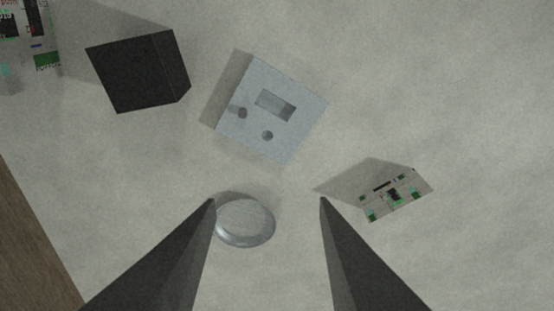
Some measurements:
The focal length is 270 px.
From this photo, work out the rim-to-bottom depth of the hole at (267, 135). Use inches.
0.2 inches

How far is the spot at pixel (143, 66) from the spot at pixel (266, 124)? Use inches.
4.8 inches

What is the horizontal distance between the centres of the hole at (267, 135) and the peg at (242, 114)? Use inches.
1.4 inches

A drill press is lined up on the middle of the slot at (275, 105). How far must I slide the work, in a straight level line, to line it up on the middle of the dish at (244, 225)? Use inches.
6.4 inches

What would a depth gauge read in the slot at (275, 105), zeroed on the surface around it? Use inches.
0.3 inches

